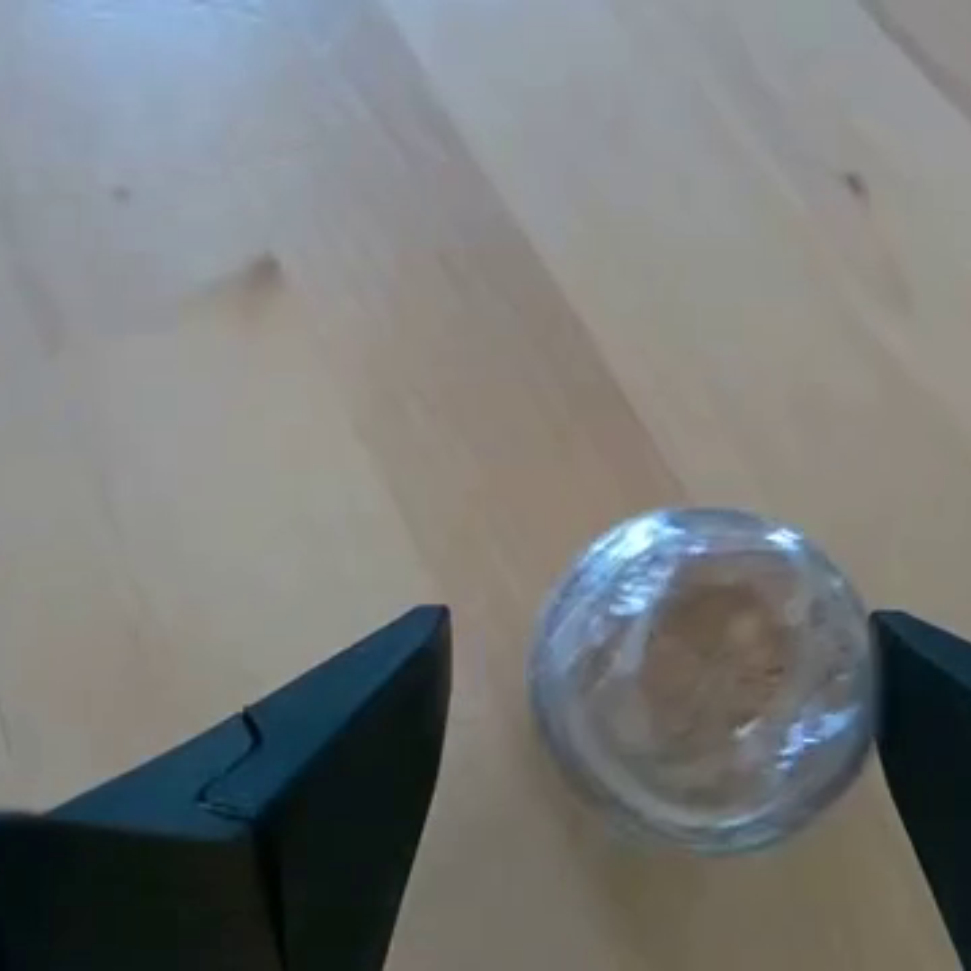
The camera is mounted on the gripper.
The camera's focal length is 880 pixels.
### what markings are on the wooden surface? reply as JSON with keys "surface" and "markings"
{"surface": "wood", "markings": ["grain", "dark knots", "plank-like bands of differing shade"]}

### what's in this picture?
A clear, round, shiny object sits between two dark gripper jaws over a light wooden surface.

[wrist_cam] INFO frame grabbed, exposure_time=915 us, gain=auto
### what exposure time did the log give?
The log gives an exposure time of 915 us.

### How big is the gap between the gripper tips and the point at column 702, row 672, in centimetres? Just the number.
1.8

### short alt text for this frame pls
Clear round object between gripper jaws

